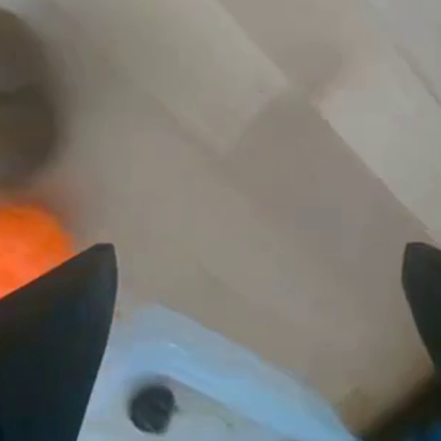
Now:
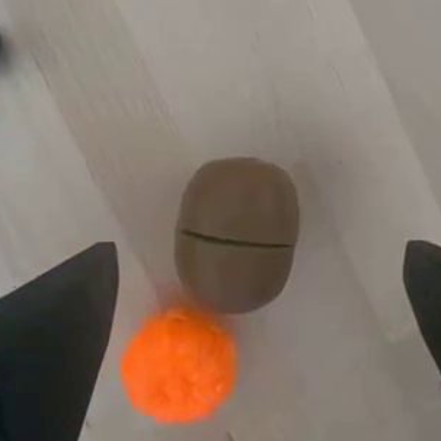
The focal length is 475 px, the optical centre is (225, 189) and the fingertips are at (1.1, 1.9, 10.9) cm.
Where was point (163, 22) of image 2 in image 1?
out of view
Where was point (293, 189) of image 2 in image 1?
[23, 25]
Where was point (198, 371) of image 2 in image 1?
[12, 259]
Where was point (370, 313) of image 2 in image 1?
[183, 129]
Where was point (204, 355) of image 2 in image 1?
[13, 242]
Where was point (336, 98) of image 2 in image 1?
out of view
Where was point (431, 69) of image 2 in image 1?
out of view
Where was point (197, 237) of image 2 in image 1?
out of view
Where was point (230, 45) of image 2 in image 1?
out of view
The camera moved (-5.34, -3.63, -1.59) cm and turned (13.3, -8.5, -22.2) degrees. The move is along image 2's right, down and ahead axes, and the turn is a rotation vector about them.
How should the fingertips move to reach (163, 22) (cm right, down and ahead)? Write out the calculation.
Same point in image 1: out of view, so can't triangulate
Depth ~ 21.2 cm
Right of the camera = (x - centre x) * depth / focal length = (163 - 225) * 21.2 / 475 = -2.8 cm
Down from the camera = (y - centre y) * depth / focal length = (22 - 189) * 21.2 / 475 = -7.5 cm
Offset = (right, down, depth) - fingertips = (-2.8, -7.5, 21.2) - (1.1, 1.9, 10.9) = (-3.9, -9.4, 10.3) cm
Between the fingers? no
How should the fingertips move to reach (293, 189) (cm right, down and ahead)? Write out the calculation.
Same point in image 1: (23, 25)
Lens distortion: small
Corrected for the turn = (23, 25) rotated by (-13.3, 8.5, 22.2) degrees = (158, 99)
Shift in x = 158 - 293 = -135 px
Pixels from centre = 158 - 225 = -67 px
Depth = (focal length * move right - pixels from centre * move ahead) / shift = (475 * (-5.34) - (-67) * (-1.59)) / (-135) = (-2536.5 - 106.53) / (-135) = -2643.03 / (-135) = 19.6 cm
Right of the camera = (x - centre x) * depth / focal length = (293 - 225) * 19.6 / 475 = 2.8 cm
Down from the camera = (y - centre y) * depth / focal length = (189 - 189) * 19.6 / 475 = 0.0 cm
Offset = (right, down, depth) - fingertips = (2.8, 0.0, 19.6) - (1.1, 1.9, 10.9) = (1.7, -1.9, 8.7) cm
Between the fingers? no
